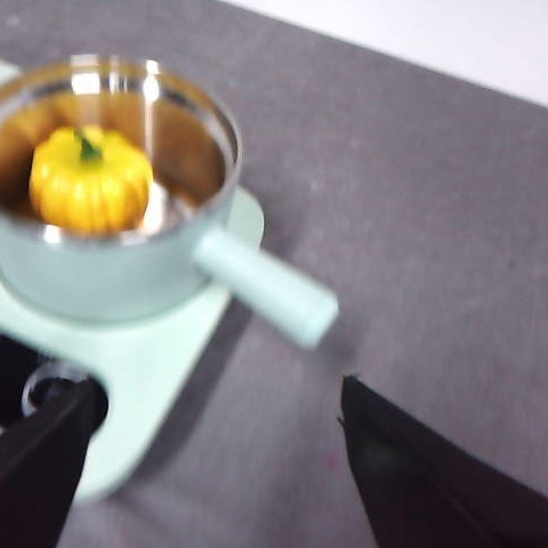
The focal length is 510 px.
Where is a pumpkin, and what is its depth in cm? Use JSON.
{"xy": [90, 178], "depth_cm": 32.3}
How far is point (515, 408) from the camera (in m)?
0.38
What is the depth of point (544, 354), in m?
0.41
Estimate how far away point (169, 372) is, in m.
0.30
